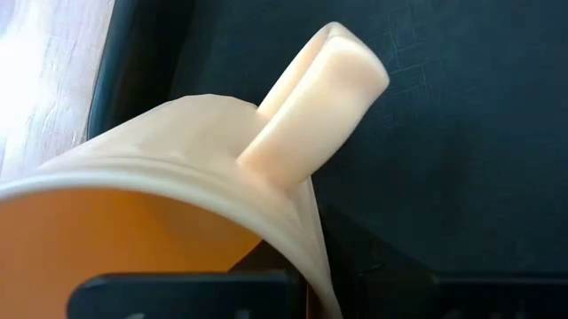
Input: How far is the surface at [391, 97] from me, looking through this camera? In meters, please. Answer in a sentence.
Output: The camera sees the surface at [391, 97] at a depth of 0.140 meters.
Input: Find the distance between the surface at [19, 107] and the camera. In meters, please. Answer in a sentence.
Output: The surface at [19, 107] is at a depth of 0.175 meters.
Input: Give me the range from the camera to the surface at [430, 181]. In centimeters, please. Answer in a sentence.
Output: From the viewpoint of this photo, the surface at [430, 181] is 14.9 centimeters away.
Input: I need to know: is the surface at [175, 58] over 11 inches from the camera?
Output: no
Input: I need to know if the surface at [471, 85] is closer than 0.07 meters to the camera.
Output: no
